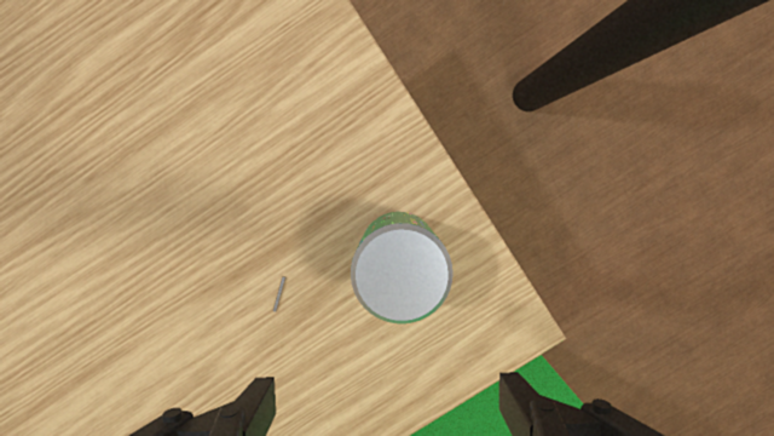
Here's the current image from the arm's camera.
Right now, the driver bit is 28.6cm from the gripper tips.
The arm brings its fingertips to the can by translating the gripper 1.1cm right, 0.4cm up and 15.5cm forward.
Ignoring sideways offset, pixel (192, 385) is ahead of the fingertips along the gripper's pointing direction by 26.7cm.
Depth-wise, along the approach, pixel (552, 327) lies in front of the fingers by 26.2cm.
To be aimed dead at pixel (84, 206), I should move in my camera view up.
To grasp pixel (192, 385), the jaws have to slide left.
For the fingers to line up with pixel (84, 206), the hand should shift 29.5cm left.
